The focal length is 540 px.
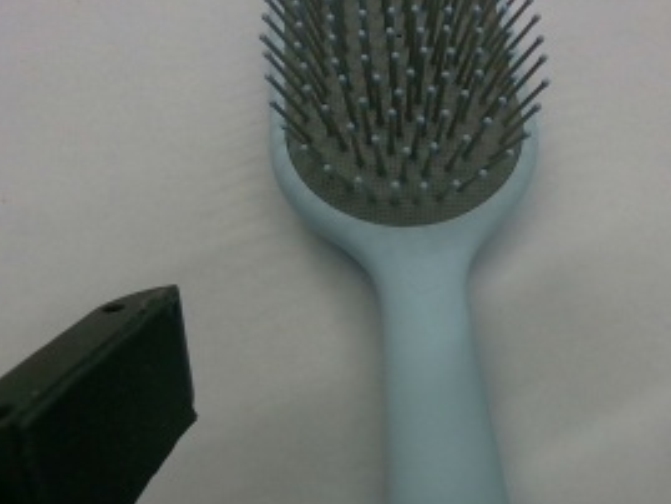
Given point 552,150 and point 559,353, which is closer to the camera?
point 559,353

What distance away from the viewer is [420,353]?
0.384 ft

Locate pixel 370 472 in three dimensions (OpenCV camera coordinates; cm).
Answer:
(0.9, 5.3, 12.9)

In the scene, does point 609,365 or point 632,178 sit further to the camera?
point 632,178

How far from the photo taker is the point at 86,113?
17.8 cm

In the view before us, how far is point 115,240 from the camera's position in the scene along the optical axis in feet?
0.526

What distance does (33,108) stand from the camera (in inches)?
7.12

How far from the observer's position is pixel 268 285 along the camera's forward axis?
0.494ft

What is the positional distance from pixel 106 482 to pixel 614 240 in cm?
13.5

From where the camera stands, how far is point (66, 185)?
0.169 metres

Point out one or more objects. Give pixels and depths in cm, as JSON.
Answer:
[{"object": "pale blue plastic paddle hairbrush", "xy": [417, 215], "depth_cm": 12.7}]

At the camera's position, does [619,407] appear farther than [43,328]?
No

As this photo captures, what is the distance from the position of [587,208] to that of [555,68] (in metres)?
0.051

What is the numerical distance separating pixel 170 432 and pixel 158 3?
15.9 centimetres

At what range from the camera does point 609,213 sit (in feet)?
0.488

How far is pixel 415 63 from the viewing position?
0.367 feet

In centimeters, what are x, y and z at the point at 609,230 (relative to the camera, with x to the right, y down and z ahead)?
(7.9, -0.6, 14.7)

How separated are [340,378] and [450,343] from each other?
1.35 inches
